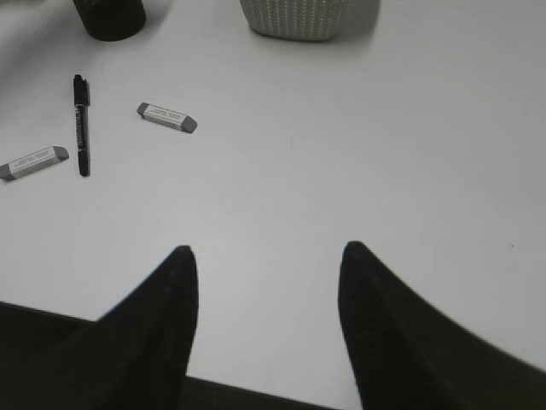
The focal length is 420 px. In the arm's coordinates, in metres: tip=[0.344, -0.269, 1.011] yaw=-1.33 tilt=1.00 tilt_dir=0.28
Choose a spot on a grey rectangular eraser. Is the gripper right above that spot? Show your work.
Grey rectangular eraser: at (175, 120)
Going straight down, the gripper lands at: (285, 390)
Offset right in the image ≈ -0.109 m
Offset up in the image ≈ 0.261 m
Image right, in the arm's axes = (cos(yaw), sin(yaw)) = (cos(-1.33), sin(-1.33)) = (0.238, -0.971)
Image up, in the arm's axes = (-sin(yaw), cos(yaw)) = (0.971, 0.238)
Move = offset right × image right + offset up × image up = -0.109 × (0.238, -0.971) + 0.261 × (0.971, 0.238) = (0.227, 0.168) m
New position = tip + move = (0.344, -0.269) + (0.227, 0.168) = (0.571, -0.101) m
Distance to move = √(0.227² + 0.168²) = 0.282 m
Lined up (within 0.02 m)? 0.282 ≥ 0.02, so no
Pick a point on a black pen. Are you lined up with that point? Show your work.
Black pen: at (80, 84)
Going straight down, the gripper lands at: (285, 390)
Offset right in the image ≈ -0.220 m
Offset up in the image ≈ 0.313 m
Image right, in the arm's axes = (cos(yaw), sin(yaw)) = (cos(-1.33), sin(-1.33)) = (0.238, -0.971)
Image up, in the arm's axes = (-sin(yaw), cos(yaw)) = (0.971, 0.238)
Move = offset right × image right + offset up × image up = -0.220 × (0.238, -0.971) + 0.313 × (0.971, 0.238) = (0.252, 0.288) m
New position = tip + move = (0.344, -0.269) + (0.252, 0.288) = (0.596, 0.019) m
Distance to move = √(0.252² + 0.288²) = 0.383 m
Lined up (within 0.02 m)? 0.383 ≥ 0.02, so no
